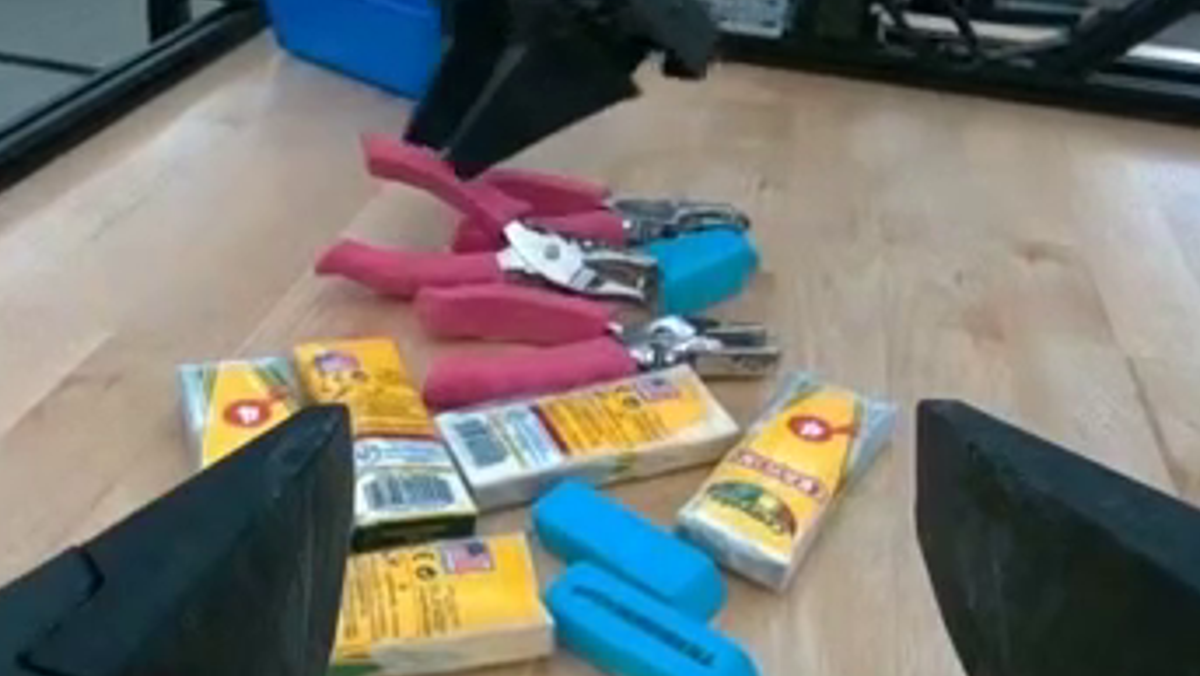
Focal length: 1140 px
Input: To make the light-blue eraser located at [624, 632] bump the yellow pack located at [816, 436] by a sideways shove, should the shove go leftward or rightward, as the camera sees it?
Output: rightward
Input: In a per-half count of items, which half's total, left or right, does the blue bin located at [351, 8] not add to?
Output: right
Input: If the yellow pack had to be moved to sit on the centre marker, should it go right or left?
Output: left
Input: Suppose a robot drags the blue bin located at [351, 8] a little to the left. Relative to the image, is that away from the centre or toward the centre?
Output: away from the centre
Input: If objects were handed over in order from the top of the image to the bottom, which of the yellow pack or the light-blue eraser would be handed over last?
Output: the light-blue eraser
